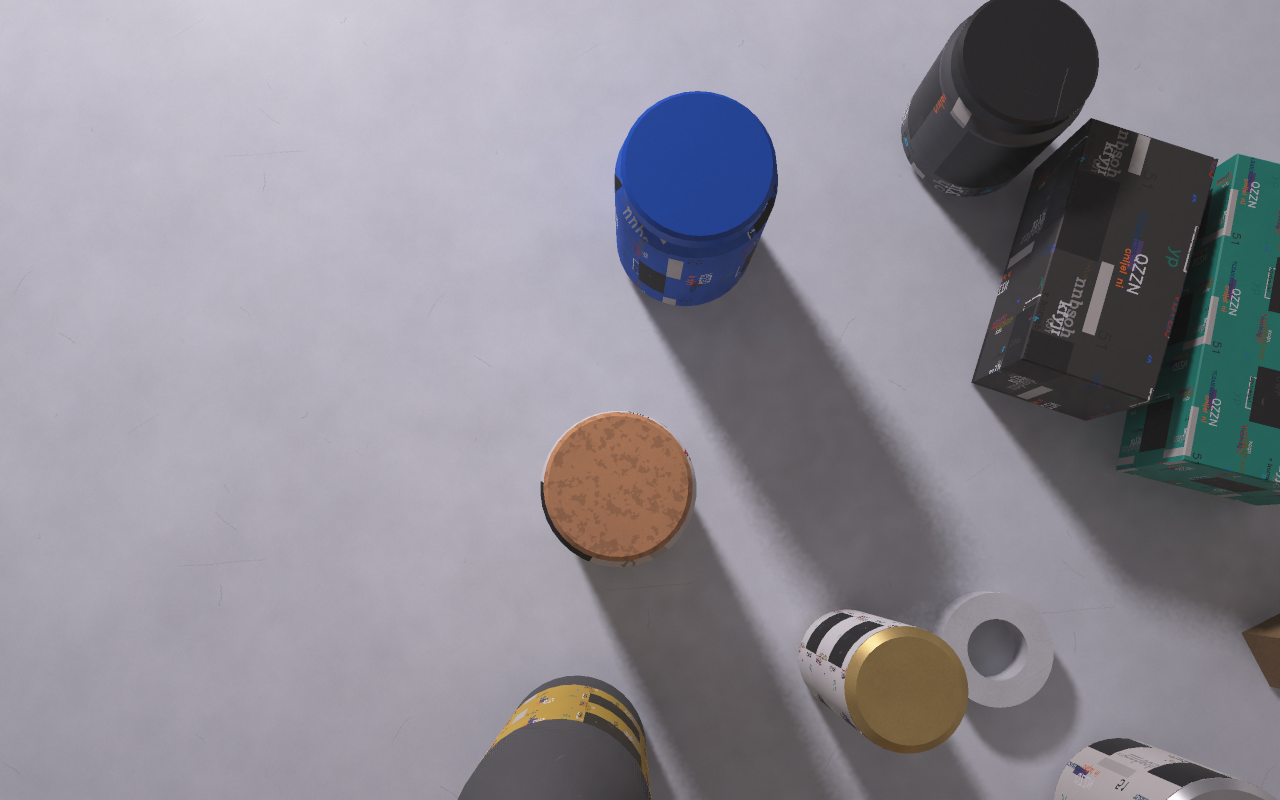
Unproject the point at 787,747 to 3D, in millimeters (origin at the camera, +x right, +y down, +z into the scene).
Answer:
(79, 187, 586)

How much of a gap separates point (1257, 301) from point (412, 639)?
472 mm

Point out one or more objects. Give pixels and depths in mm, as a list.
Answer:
- can [885,679]: 460 mm
- box [1096,273]: 542 mm

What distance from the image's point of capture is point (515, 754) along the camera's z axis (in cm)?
39.7

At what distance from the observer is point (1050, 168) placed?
59.8 centimetres

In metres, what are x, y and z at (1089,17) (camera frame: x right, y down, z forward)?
(0.266, -0.227, 0.644)

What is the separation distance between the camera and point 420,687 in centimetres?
58.8

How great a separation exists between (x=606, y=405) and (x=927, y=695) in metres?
0.239

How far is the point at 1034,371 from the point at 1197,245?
0.396 feet

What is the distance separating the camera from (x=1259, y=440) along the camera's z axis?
536 millimetres

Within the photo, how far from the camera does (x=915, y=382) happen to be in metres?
0.613

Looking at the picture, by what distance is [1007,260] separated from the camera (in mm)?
623

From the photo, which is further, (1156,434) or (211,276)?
(211,276)

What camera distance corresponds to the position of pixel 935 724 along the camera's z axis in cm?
45.8

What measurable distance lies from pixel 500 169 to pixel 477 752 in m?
0.325

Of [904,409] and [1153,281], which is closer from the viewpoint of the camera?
[1153,281]

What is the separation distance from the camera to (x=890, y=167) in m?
0.630

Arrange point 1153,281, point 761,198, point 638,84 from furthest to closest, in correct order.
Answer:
1. point 638,84
2. point 1153,281
3. point 761,198
